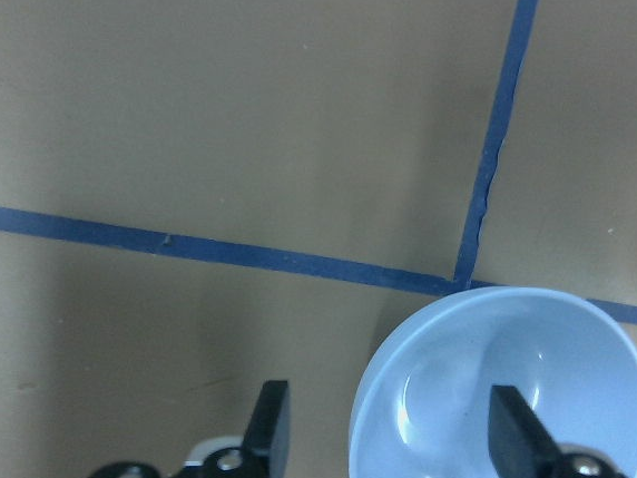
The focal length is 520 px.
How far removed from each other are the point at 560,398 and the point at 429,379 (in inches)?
2.79

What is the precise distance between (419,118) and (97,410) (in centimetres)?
22.6

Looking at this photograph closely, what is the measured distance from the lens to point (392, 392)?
267mm

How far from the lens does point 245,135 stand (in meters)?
0.26

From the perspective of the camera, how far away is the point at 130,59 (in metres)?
0.25

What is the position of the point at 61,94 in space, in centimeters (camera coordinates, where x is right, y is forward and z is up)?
(-12.1, 24.8, 6.8)

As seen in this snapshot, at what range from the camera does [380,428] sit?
256 mm

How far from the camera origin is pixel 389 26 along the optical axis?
26.0 cm

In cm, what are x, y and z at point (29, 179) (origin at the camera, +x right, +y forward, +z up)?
(-13.8, 25.1, 2.8)

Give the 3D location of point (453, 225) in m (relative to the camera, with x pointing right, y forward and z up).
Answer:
(0.074, 0.279, 0.007)

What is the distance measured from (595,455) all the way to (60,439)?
0.26 metres

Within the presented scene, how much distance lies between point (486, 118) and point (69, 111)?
20.8 cm

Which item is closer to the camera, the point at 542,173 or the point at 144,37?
the point at 144,37

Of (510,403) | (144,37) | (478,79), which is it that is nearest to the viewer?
(510,403)

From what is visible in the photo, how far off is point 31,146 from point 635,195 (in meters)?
0.32

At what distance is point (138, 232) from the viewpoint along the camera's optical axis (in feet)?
0.85

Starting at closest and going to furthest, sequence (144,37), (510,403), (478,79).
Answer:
(510,403), (144,37), (478,79)

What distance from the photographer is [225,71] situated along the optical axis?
254mm

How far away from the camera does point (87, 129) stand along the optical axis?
251 mm

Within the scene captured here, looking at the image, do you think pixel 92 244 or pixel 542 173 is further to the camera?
pixel 542 173

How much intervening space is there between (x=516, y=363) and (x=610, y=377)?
4.6 cm

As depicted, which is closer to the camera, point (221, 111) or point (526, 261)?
point (221, 111)

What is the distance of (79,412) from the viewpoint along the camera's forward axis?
0.882 feet
